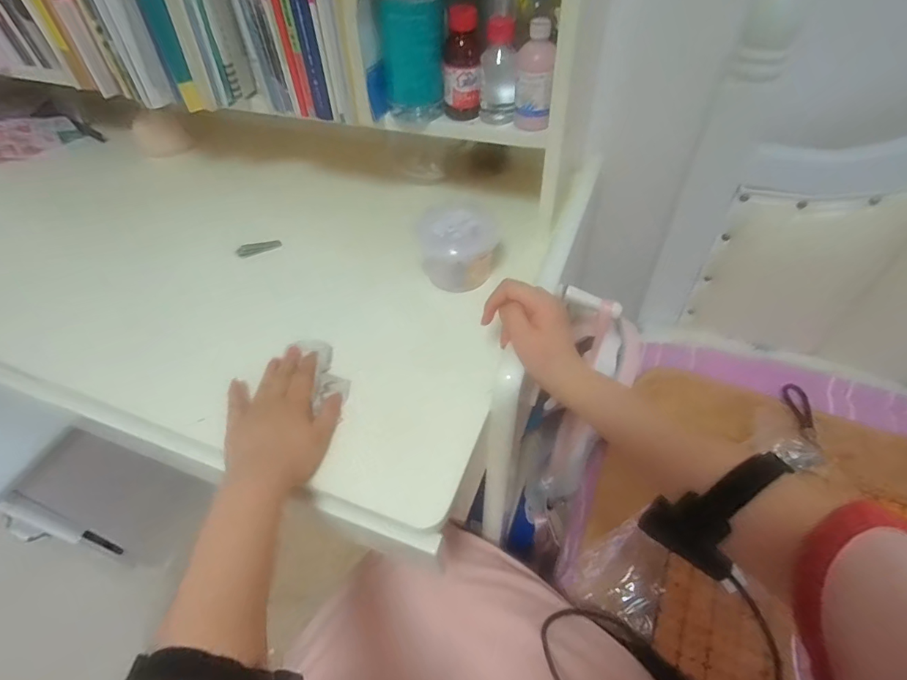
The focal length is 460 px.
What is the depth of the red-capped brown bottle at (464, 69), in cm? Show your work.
Endpoints: (463, 3), (460, 120)
Real size ≈ 13.3 cm
Size in the image = √((463 - 460)² + (120 - 3)²) = 117 px
Distance from the camera = focal length · real size / size in the image = 460 · 13.3 / 117 = 52.3 cm
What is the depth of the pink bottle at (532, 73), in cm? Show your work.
Endpoints: (539, 16), (529, 131)
Real size ≈ 12.2 cm
Size in the image = √((539 - 529)² + (131 - 16)²) = 115 px
Distance from the camera = focal length · real size / size in the image = 460 · 12.2 / 115 = 48.8 cm
